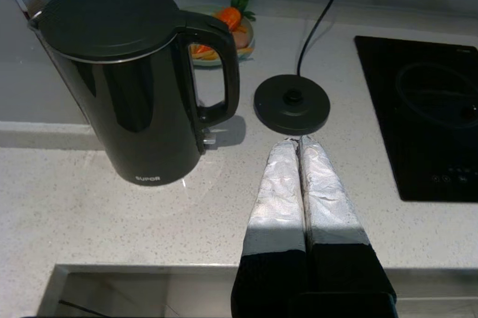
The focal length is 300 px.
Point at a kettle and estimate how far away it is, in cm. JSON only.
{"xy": [116, 36], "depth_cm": 27.5}
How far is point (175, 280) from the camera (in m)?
0.42
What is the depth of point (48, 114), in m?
0.42
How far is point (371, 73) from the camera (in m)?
0.63
